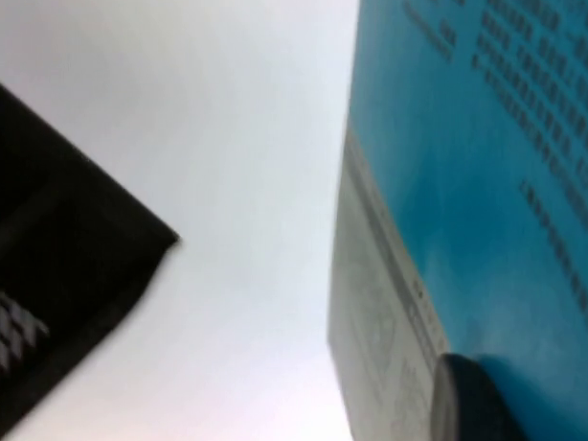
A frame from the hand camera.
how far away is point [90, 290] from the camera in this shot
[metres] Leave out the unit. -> 0.414
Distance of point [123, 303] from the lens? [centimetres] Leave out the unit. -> 41.6
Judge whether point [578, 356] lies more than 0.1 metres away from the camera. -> No
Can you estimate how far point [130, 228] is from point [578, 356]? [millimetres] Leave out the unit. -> 355
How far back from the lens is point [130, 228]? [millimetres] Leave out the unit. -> 397
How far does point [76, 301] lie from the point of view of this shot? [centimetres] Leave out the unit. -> 41.7
